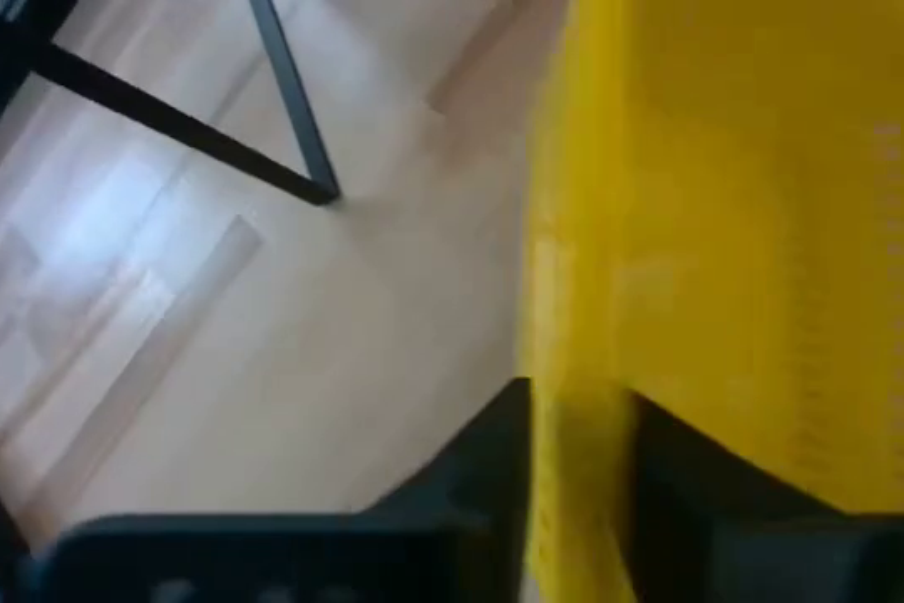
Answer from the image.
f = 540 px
Measured from the fingertips, the yellow basket at pixel x=573, y=377 is 0.025 meters away.
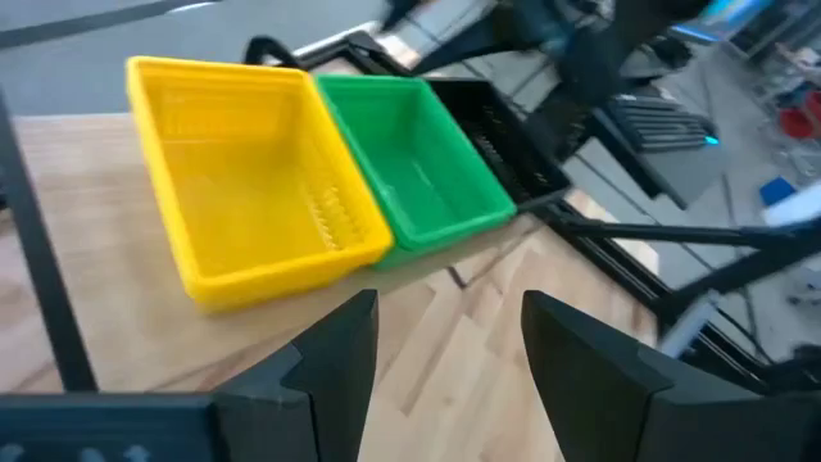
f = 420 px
Measured from the fingertips, the yellow basket at pixel x=244, y=180 is 0.250 meters away.
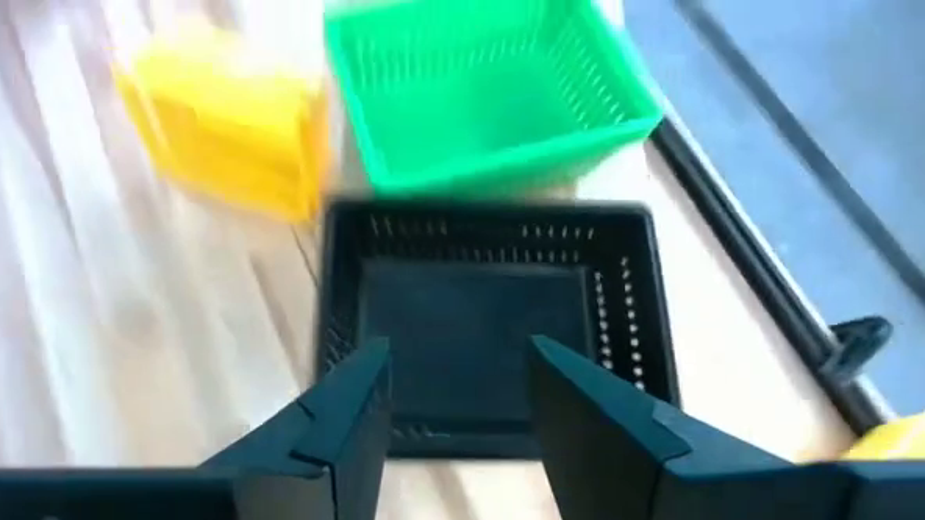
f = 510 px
Measured from the fingertips, the black basket at pixel x=489, y=327 is 0.167 meters away.
